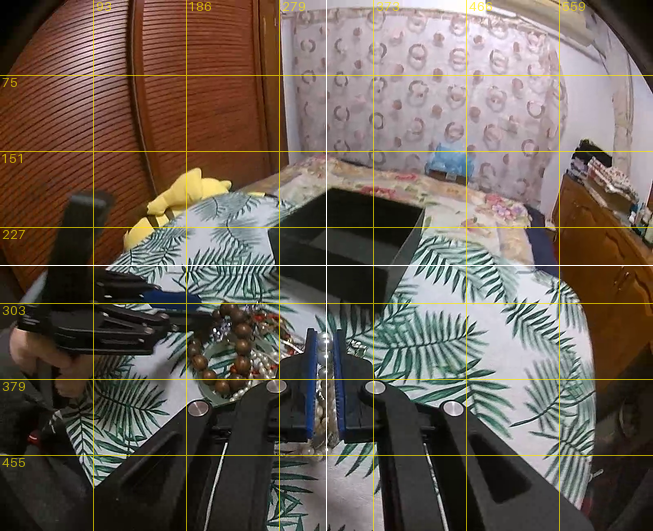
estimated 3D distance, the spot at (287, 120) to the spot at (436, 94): 1.393 metres.
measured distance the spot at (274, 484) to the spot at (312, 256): 0.191 metres.
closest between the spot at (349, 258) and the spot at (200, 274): The spot at (349, 258).
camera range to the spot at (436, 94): 1.406 metres.
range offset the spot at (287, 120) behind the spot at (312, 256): 1.858 metres.
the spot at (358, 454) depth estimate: 0.139 metres.
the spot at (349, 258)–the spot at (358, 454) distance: 0.151 metres.
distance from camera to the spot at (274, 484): 0.123 metres.
